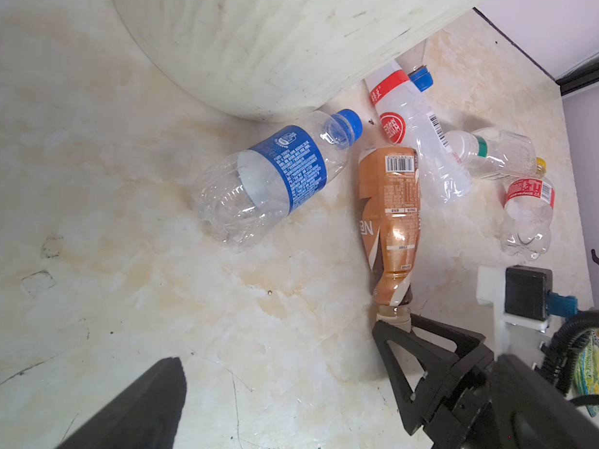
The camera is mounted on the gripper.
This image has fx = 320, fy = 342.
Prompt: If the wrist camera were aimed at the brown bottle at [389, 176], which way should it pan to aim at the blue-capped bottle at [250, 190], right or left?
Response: left

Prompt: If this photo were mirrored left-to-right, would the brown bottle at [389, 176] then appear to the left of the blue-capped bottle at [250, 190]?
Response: yes

